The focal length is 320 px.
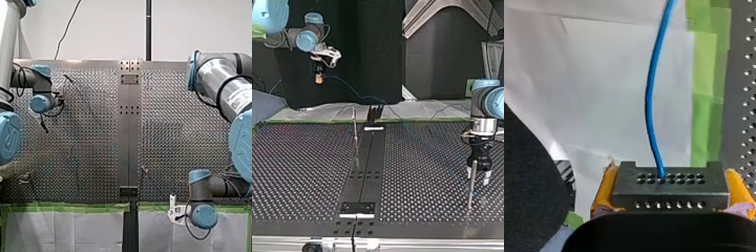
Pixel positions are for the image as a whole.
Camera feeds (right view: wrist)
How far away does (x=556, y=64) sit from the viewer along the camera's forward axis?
0.51m

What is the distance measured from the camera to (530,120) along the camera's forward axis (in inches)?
24.59

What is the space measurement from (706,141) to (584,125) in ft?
0.75

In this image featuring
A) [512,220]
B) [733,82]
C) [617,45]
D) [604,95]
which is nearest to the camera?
[733,82]

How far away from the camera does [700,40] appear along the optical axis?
14.57 inches

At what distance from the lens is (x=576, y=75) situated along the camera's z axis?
19.90 inches

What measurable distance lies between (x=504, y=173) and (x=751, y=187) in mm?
415

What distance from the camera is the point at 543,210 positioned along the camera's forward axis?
642 mm

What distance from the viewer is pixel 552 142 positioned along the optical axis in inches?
25.33

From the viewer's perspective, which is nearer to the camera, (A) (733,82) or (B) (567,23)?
(A) (733,82)

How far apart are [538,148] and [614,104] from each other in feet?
0.72

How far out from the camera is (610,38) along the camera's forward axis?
0.43m

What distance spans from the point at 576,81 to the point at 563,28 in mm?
81

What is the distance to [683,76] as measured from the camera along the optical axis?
40.6 centimetres

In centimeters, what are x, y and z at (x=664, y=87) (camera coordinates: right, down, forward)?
(4.7, -5.3, 43.2)

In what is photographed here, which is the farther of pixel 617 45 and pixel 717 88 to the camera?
pixel 617 45

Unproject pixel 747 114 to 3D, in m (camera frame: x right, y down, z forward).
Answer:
(0.148, -0.014, 0.388)
